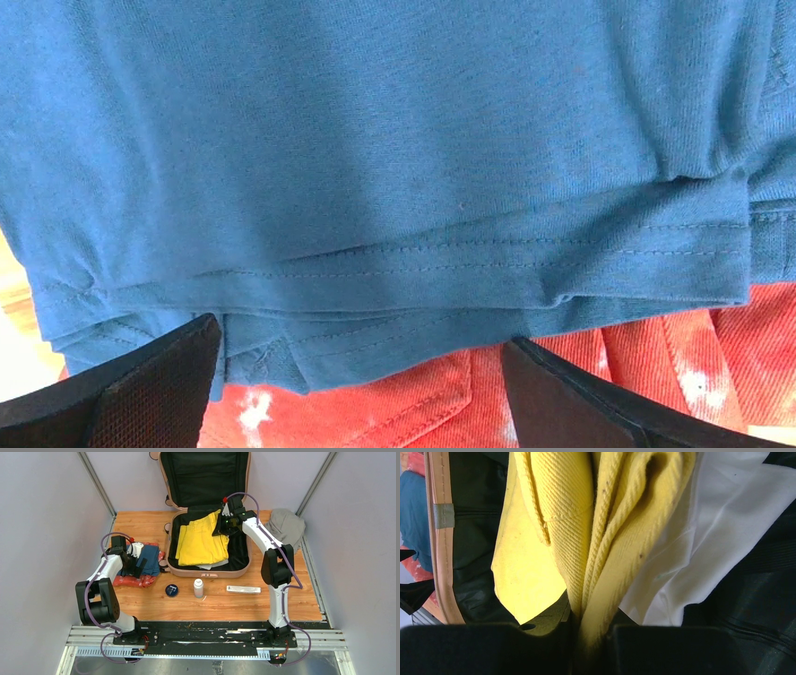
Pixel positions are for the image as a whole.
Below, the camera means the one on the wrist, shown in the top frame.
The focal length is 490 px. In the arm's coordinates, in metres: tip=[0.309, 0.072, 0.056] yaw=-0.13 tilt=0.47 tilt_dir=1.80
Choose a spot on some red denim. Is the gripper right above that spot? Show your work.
Red denim: pixel (372, 419)
Going straight down, the gripper lands at: (360, 337)
Offset right in the picture ≈ 0.005 m
Offset up in the picture ≈ -0.030 m
Picture right, in the arm's axes = (cos(yaw), sin(yaw)) = (cos(-0.13), sin(-0.13)) = (0.992, -0.130)
Picture up, in the arm's axes = (-sin(yaw), cos(yaw)) = (0.130, 0.992)
Move = offset right × picture right + offset up × picture up = 0.005 × (0.992, -0.130) + (-0.030) × (0.130, 0.992) = (0.001, -0.030) m
Goal = tip + move = (0.309, 0.072) + (0.001, -0.030) = (0.310, 0.042) m
Length of the move = √(0.001² + (-0.030)²) = 0.030 m
Lined up (within 0.02 m)? 0.030 ≥ 0.02, so no
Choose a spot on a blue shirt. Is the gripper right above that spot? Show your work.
Blue shirt: pixel (384, 148)
Going straight down, the gripper lands at: (360, 337)
Offset right in the picture ≈ 0.006 m
Offset up in the picture ≈ 0.058 m
Picture right, in the arm's axes = (cos(yaw), sin(yaw)) = (cos(-0.13), sin(-0.13)) = (0.992, -0.130)
Picture up, in the arm's axes = (-sin(yaw), cos(yaw)) = (0.130, 0.992)
Move = offset right × picture right + offset up × picture up = 0.006 × (0.992, -0.130) + 0.058 × (0.130, 0.992) = (0.013, 0.057) m
Goal = tip + move = (0.309, 0.072) + (0.013, 0.057) = (0.322, 0.129) m
Length of the move = √(0.013² + 0.057²) = 0.058 m
Lined up (within 0.02 m)? 0.058 ≥ 0.02, so no
